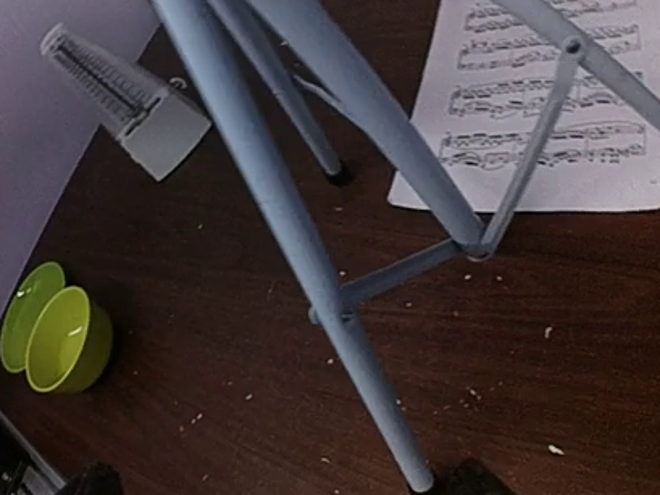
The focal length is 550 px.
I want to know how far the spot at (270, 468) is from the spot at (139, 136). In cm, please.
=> 38.3
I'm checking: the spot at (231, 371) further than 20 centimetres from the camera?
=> Yes
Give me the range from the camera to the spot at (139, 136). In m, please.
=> 0.566
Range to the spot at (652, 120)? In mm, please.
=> 238
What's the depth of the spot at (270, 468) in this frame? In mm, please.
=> 360
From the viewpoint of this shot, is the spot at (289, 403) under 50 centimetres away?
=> Yes
